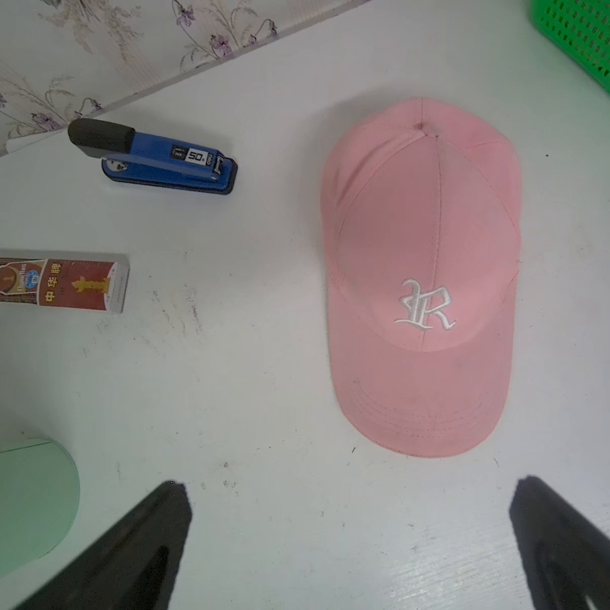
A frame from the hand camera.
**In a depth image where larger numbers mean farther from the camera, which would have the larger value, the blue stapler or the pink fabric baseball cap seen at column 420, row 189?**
The blue stapler

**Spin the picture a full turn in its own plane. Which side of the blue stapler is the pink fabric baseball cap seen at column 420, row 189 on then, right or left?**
Right

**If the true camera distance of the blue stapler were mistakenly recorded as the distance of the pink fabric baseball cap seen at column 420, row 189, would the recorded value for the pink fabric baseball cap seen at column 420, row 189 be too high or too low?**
Too high

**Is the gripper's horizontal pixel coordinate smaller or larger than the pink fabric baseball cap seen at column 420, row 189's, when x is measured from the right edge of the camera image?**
Larger

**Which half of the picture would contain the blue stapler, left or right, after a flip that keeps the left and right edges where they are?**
Left

